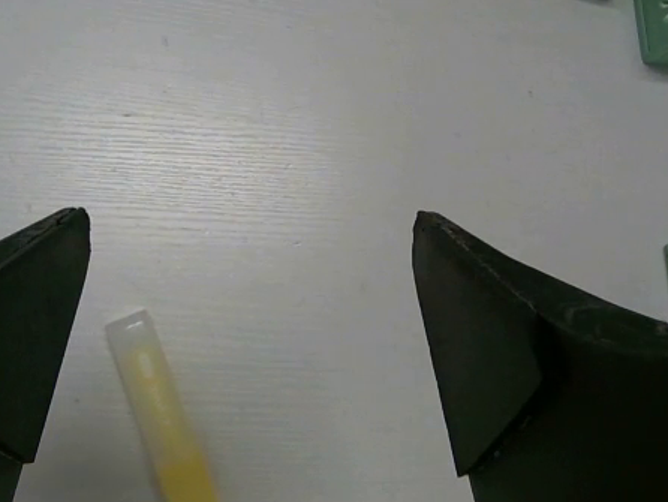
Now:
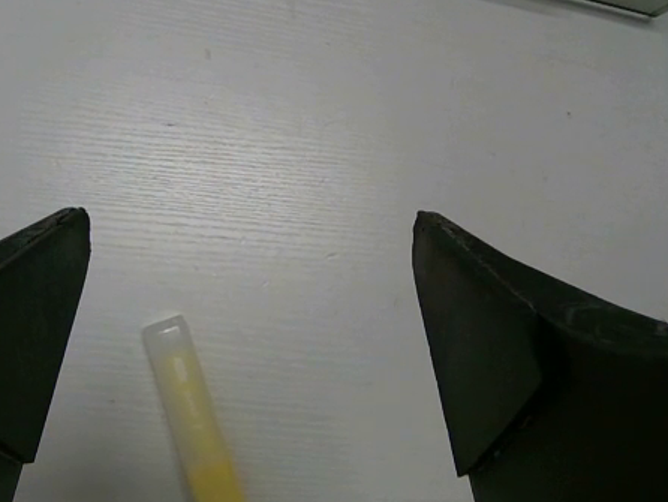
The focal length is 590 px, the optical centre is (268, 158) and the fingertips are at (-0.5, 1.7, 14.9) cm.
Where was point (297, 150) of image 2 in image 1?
[259, 137]
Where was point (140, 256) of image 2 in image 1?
[100, 251]
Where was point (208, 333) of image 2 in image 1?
[173, 326]
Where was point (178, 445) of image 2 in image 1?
[146, 441]
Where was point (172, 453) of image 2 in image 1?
[141, 449]
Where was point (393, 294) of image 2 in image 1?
[359, 279]
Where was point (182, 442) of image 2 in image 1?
[150, 437]
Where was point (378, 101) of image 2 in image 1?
[340, 85]
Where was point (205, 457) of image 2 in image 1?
[175, 453]
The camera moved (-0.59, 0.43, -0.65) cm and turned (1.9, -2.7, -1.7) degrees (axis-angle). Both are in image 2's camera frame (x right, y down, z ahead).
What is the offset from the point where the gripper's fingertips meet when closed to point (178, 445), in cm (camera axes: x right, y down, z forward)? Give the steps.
Match in image 1: (146, 441)
Lens distortion: small
With the camera's turn undone = (146, 441) rotated by (-1.9, 2.7, 1.7) degrees = (164, 459)
Shift in x = 164 - 178 = -14 px
Pixels from centre = 164 - 268 = -104 px
Depth = (focal length * move right - pixels from centre * move ahead) / shift = (590 * (-0.59) - (-104) * (-0.65)) / (-14) = (-348.1 - 67.6) / (-14) = -415.7 / (-14) = 29.7 cm
Right of the camera: about -4.6 cm
Down from the camera: about 14.6 cm
Offset = (right, down, depth) - fingertips = (-4.6, 14.6, 29.7) - (-0.5, 1.7, 14.9) = (-4.1, 12.9, 14.8) cm
Would the fingertips close on that exact spot? no
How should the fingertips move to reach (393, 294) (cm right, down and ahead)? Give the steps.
Match in image 1: (359, 279)
Lens distortion: small
With the camera's turn undone = (359, 279) rotated by (-1.9, 2.7, 1.7) degrees = (384, 304)
Shift in y = 304 - 294 = 10 px
Pixels from centre = 304 - 158 = 146 px
Depth = (focal length * move down - pixels from centre * move ahead) / shift = (590 * 0.43 - 146 * (-0.65)) / 10 = (253.7 - (-94.9)) / 10 = 348.6 / 10 = 34.9 cm
Right of the camera = (x - centre x) * depth / focal length = (393 - 268) * 34.9 / 590 = 7.4 cm
Down from the camera = (y - centre y) * depth / focal length = (294 - 158) * 34.9 / 590 = 8.0 cm
Offset = (right, down, depth) - fingertips = (7.4, 8.0, 34.9) - (-0.5, 1.7, 14.9) = (7.9, 6.3, 20.0) cm
Would the fingertips close on that exact spot? no
